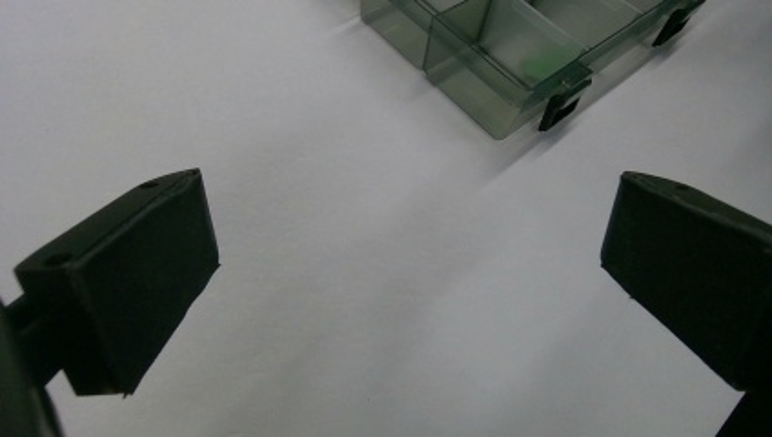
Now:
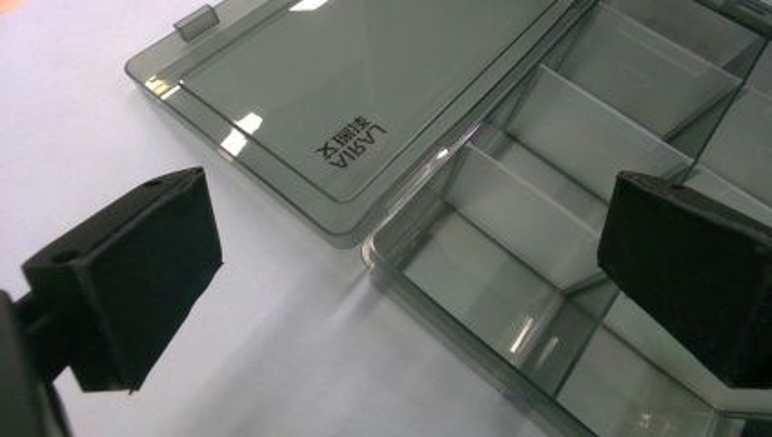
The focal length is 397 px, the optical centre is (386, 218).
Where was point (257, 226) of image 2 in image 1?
out of view
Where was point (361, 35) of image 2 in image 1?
out of view
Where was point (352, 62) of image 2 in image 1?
out of view
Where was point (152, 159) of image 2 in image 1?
out of view
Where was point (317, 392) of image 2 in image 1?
[318, 57]
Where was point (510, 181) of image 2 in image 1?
out of view
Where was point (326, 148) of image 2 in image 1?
out of view
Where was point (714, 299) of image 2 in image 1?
on the gripper
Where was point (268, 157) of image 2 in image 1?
out of view
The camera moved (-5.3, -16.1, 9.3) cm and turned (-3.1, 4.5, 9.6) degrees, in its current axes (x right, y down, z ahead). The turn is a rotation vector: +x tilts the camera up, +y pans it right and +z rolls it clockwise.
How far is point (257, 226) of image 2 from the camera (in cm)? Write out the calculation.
Same point in image 1: out of view, so can't triangulate
Depth ≈ 15.9 cm
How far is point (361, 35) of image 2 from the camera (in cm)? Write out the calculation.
Same point in image 1: out of view, so can't triangulate
Depth ≈ 20.3 cm
